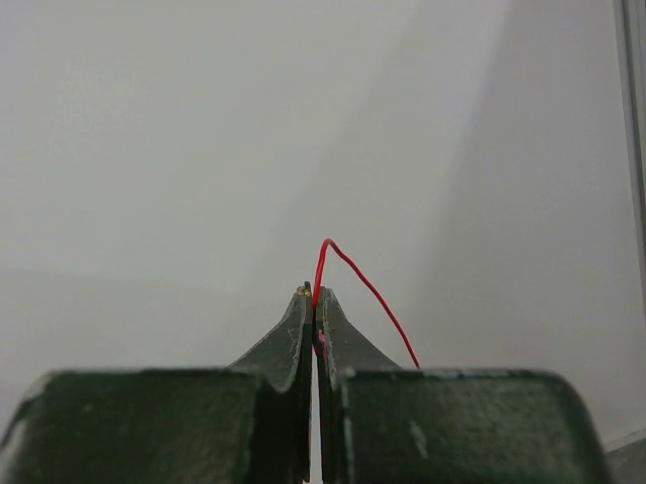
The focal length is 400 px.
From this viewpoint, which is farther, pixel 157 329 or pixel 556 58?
pixel 157 329

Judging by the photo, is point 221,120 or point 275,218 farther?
point 275,218

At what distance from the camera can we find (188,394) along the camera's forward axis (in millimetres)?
33

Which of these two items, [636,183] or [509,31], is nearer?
[509,31]

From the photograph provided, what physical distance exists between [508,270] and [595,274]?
0.135 m

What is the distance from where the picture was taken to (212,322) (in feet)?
1.737

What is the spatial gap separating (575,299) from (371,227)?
0.334 m

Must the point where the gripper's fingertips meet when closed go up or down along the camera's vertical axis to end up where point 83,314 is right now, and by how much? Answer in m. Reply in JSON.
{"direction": "down", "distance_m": 0.072}

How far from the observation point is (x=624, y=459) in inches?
25.06

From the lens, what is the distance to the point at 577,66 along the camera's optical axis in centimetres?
45.5

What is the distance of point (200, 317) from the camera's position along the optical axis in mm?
525

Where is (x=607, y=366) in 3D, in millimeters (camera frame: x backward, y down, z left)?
(-621, 197, -455)

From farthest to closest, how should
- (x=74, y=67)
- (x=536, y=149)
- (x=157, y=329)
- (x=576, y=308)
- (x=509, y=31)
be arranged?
(x=576, y=308), (x=157, y=329), (x=536, y=149), (x=509, y=31), (x=74, y=67)

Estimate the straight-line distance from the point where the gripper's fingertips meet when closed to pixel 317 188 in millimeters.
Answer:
342

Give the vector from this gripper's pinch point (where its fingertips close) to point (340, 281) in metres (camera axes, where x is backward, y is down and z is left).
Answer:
(-0.379, 0.031, -0.028)

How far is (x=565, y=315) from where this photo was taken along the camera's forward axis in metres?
0.582

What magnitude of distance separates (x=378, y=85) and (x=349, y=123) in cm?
5.2

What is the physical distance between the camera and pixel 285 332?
0.099 m

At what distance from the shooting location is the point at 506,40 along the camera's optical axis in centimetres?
43.8

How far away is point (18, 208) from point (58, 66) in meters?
0.171

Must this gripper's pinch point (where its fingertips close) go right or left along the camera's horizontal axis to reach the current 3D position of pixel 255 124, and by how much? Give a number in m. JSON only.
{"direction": "left", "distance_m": 0.072}

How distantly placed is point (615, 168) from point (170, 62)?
559 mm

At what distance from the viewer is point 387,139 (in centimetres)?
46.7

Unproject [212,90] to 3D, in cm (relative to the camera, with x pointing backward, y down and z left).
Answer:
(-42.7, -16.6, 11.8)

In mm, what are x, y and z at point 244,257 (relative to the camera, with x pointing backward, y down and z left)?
(-503, 19, 97)

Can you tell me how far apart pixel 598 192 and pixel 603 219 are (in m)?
0.042

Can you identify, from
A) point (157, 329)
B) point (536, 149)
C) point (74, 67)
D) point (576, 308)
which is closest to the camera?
point (74, 67)
